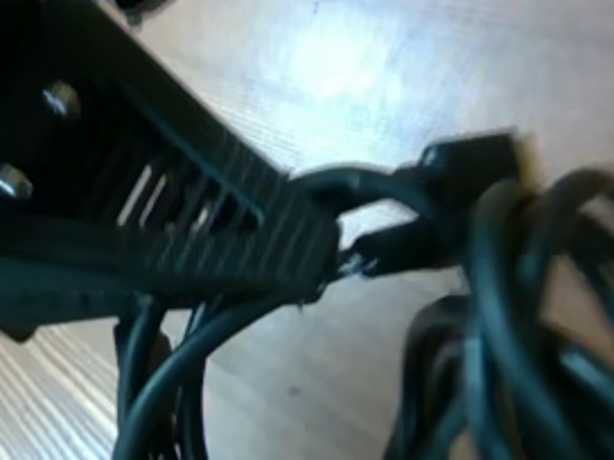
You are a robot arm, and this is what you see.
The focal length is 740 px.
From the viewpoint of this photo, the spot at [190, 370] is 14.9cm away.
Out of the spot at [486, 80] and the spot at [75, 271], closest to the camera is the spot at [75, 271].
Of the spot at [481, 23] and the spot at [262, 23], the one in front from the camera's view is the spot at [481, 23].
